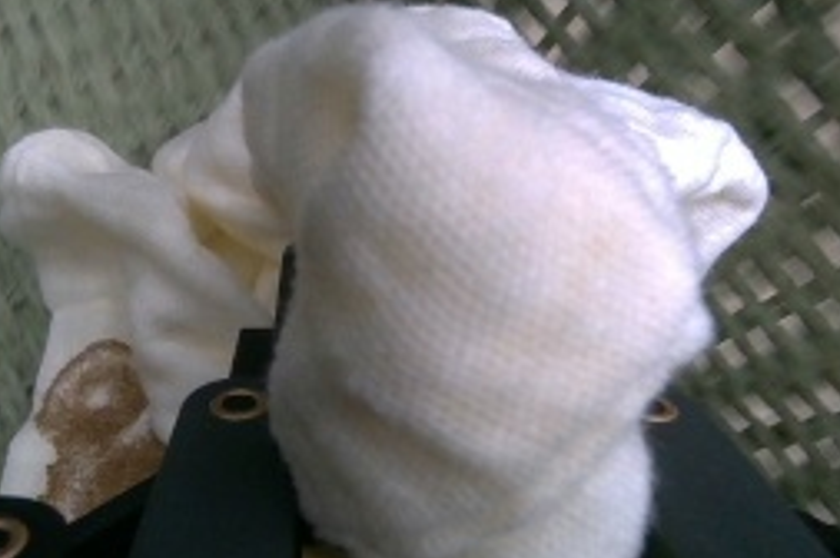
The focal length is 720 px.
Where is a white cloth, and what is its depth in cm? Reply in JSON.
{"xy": [509, 204], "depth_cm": 4.9}
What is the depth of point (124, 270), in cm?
15.6
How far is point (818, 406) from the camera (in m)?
0.15
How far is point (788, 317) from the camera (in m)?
0.15
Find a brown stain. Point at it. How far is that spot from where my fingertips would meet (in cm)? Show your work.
Where the fingertips would meet: pixel (396, 294), depth ≈ 11.4 cm
Brown stain: pixel (94, 423), depth ≈ 15.3 cm
Forward = object depth − fingertip depth = 15.3 − 11.4 = 3.9 cm
Right of the fingertips ≈ -6.1 cm
Down from the fingertips ≈ 3.0 cm
Straight-line distance = √(forward² + right² + down²) = √(3.9² + (-6.1)² + 3.0²) = 7.8 cm
